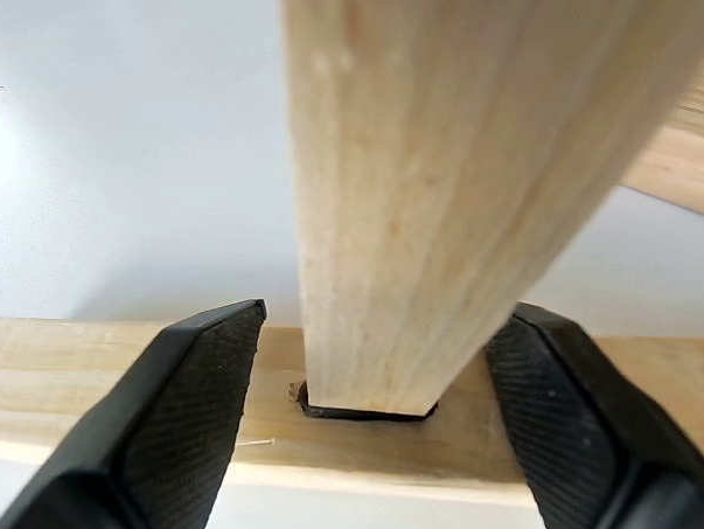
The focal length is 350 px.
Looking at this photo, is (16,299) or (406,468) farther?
(16,299)

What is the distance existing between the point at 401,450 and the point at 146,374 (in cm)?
5.7

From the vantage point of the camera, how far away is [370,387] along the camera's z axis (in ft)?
0.228

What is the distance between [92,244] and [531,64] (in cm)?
17.6

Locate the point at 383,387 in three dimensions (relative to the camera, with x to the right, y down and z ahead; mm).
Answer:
(6, 24, 69)

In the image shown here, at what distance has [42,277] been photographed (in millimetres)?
145

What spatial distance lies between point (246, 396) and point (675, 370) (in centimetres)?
11.3

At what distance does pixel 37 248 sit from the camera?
0.502 feet

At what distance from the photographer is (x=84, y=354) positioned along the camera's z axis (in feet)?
0.343

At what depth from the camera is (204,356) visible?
0.070 metres

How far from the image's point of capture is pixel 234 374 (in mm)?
81

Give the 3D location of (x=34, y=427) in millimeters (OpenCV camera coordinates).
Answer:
(-83, 43, 91)

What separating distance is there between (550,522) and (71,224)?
198mm

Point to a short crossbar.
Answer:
[430, 193]

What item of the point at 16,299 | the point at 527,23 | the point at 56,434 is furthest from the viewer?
the point at 16,299

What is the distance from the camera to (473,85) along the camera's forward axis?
2.9cm

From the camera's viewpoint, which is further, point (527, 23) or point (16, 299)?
point (16, 299)

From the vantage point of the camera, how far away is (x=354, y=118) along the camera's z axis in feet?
0.105
